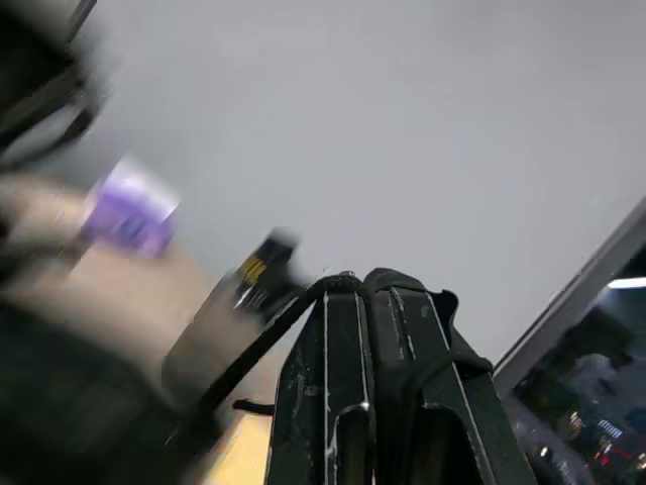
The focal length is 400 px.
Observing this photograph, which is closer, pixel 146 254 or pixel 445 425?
pixel 445 425

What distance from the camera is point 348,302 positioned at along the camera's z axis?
0.260 feet

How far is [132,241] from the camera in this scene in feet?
1.94

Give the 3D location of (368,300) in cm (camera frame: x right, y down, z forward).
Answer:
(1.0, 1.1, 8.2)

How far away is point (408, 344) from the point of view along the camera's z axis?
7.1 cm

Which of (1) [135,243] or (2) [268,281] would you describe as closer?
(2) [268,281]

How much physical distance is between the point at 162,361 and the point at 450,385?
0.46 m

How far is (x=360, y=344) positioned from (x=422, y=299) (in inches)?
0.74

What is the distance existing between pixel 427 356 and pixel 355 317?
0.049ft

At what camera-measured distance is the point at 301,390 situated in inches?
2.52

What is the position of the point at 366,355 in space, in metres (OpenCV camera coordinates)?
(0.008, 0.019, 0.069)

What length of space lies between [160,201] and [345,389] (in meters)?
0.66

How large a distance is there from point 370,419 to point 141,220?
23.79 inches

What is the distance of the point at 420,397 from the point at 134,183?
25.96 inches

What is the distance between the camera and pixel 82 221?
1.884 feet

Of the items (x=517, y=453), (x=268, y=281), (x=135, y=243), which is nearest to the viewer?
(x=517, y=453)

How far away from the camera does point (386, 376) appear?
65mm

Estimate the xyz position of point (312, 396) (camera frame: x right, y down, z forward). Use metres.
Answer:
(-0.001, 0.024, 0.063)

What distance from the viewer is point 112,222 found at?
22.37 inches

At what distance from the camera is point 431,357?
66 millimetres

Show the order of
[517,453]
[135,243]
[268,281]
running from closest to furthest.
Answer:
[517,453]
[268,281]
[135,243]

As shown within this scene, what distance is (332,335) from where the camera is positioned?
0.07 meters

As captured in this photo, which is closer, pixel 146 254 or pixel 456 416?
pixel 456 416
